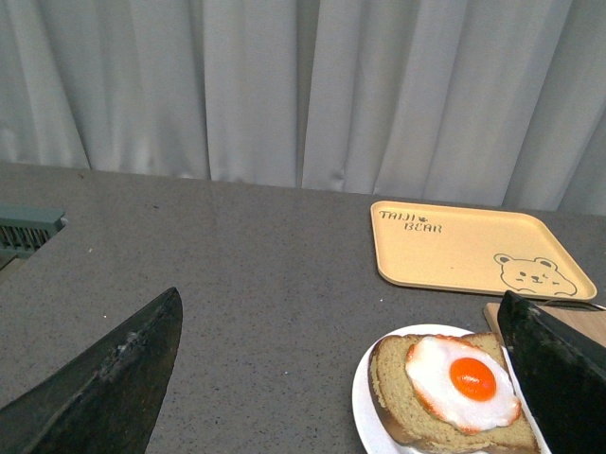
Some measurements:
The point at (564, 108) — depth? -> Approx. 0.642 metres.
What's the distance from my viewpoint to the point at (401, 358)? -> Approx. 0.351 metres.
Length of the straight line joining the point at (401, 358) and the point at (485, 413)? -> Approx. 0.079 metres.
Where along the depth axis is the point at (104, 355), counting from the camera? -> Approx. 0.071 metres.
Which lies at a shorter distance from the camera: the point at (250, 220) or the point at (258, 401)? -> The point at (258, 401).
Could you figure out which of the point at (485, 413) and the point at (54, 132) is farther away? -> The point at (54, 132).
